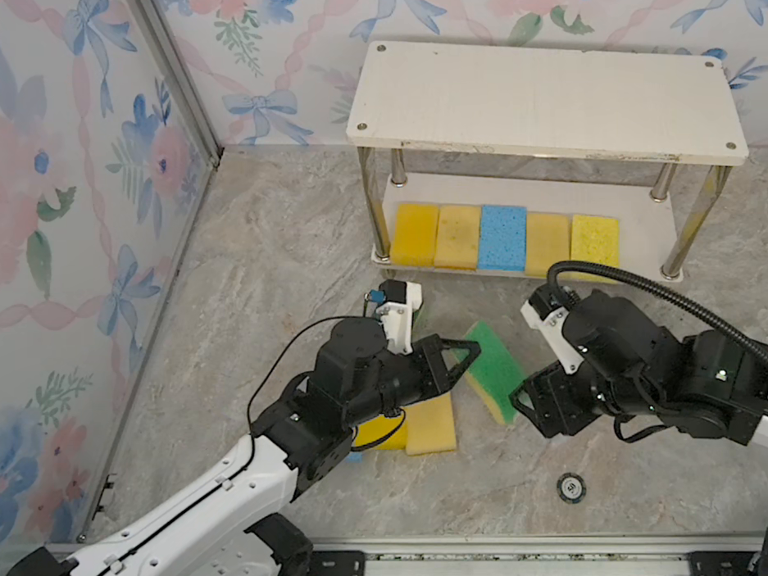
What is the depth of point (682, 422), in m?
0.504
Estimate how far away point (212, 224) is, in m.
1.122
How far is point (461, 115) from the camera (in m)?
0.785
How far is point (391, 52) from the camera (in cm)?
87.0
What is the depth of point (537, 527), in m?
0.798
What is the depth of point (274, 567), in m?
0.632
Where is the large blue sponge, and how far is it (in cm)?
(502, 229), 100.9 cm
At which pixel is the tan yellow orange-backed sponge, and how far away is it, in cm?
(458, 228), 100.2 cm
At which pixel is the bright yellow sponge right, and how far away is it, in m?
(412, 234), 0.981 m
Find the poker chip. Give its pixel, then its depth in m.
(570, 488), 0.830 m
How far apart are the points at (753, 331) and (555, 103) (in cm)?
51.0
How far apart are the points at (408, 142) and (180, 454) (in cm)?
54.6
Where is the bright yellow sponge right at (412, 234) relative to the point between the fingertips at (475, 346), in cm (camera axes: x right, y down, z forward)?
-9.9, -13.6, 19.9
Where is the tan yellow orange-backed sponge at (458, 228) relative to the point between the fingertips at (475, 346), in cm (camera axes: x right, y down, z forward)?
-2.6, -14.6, 22.0
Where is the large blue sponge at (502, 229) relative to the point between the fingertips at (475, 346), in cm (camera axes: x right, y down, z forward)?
4.5, -14.5, 22.8
